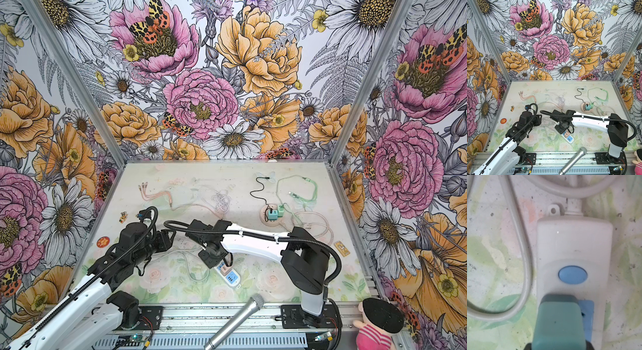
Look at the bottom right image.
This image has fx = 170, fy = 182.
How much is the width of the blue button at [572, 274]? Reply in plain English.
That'd be about 0.5 in.
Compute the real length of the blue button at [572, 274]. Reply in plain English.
Estimated 0.8 in.
